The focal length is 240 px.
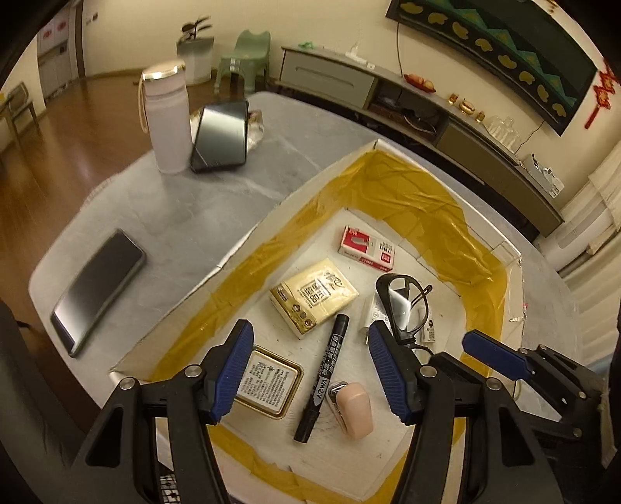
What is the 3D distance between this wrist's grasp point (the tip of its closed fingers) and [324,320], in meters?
0.09

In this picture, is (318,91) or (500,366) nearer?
(500,366)

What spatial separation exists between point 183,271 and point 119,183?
0.22 meters

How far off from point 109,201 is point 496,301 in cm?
52.9

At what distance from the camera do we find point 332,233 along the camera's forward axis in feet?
0.98

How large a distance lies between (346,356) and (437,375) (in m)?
0.17

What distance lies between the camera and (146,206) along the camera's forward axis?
0.868 feet

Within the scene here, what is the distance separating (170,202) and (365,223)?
0.26 metres

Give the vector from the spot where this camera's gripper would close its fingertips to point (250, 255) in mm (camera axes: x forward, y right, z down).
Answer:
(25, -40, -39)

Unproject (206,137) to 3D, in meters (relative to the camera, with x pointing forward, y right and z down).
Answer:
(0.317, -0.166, -0.199)

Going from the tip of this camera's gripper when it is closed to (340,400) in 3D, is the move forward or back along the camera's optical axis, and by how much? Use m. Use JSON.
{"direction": "forward", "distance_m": 0.037}

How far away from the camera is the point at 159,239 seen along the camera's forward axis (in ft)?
0.81

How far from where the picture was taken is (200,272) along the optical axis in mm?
239

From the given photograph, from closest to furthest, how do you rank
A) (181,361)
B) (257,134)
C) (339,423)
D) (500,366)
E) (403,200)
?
(500,366), (181,361), (339,423), (403,200), (257,134)

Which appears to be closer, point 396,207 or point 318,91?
point 396,207

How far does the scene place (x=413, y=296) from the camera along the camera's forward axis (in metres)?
0.28

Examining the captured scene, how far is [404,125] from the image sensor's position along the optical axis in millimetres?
1228

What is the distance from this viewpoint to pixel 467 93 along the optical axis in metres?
1.04

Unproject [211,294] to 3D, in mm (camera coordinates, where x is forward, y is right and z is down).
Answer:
(137, -61, 20)

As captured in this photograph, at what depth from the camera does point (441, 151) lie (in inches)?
46.94

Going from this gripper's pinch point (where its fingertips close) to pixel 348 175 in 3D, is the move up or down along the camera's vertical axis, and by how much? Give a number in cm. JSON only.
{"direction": "up", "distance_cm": 12.5}

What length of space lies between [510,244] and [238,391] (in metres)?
0.30

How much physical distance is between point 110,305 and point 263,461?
22.6 centimetres

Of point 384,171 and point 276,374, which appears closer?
point 276,374

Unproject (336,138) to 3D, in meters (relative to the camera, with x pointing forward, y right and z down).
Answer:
(0.432, 0.052, -0.250)

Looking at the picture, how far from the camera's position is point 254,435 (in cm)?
16.9

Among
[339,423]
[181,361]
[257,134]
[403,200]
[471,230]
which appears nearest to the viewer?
[181,361]
